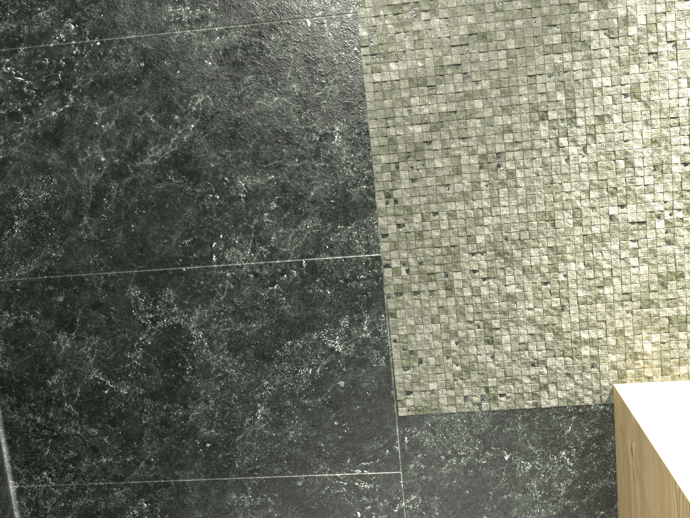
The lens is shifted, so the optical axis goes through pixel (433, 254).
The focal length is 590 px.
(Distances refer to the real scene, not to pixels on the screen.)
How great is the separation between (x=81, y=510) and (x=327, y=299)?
0.89 metres

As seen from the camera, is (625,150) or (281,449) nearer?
(625,150)

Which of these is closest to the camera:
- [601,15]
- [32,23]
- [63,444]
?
[601,15]

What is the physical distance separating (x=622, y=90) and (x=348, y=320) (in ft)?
2.71

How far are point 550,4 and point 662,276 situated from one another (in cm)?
66

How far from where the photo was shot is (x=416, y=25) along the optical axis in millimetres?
1321

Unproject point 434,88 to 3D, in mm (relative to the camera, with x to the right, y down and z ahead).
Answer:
(3, -377, 1339)

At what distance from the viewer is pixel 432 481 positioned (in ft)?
4.81

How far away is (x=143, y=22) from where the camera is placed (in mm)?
1366

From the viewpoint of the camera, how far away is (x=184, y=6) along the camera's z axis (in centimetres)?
135

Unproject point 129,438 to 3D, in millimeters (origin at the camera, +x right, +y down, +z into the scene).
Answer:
(-782, 473, 1512)

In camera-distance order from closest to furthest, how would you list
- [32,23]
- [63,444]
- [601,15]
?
[601,15], [32,23], [63,444]

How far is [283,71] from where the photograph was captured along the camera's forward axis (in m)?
1.36

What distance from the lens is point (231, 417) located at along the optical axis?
1.48m

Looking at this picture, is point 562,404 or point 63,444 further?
point 63,444

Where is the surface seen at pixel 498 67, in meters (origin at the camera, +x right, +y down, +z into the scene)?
(0.15, -0.42, 1.32)

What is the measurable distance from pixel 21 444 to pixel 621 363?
1544 millimetres

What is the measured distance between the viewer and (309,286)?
1.42 m

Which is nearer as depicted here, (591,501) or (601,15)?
(601,15)

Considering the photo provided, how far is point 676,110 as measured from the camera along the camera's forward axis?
1302mm

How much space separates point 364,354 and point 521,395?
39 cm

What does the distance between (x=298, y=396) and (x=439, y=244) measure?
1.70 ft

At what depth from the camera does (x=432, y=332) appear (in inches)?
55.8
